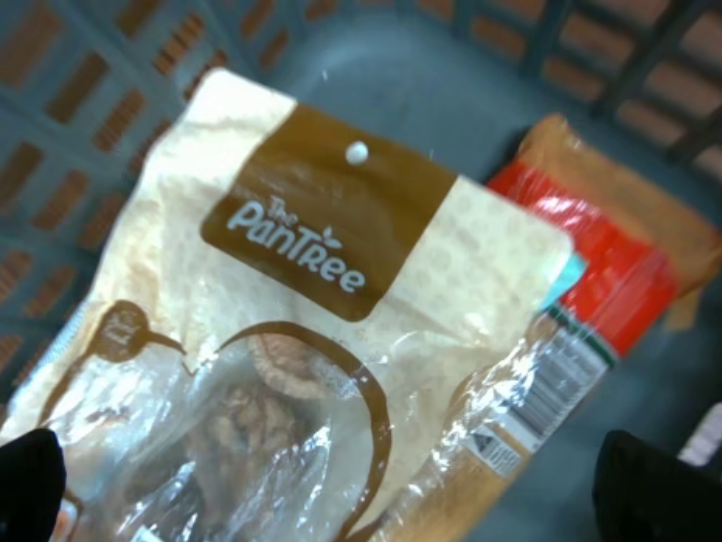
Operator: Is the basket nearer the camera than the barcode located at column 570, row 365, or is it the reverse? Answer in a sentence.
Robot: Of the barcode located at column 570, row 365 and the basket, the one nearer the lens is the basket.
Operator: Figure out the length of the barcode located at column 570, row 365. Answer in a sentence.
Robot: Measured along its longest side, the barcode located at column 570, row 365 is about 5 cm.
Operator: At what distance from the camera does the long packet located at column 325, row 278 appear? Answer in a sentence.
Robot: The long packet located at column 325, row 278 appears at a camera distance of 17 cm.
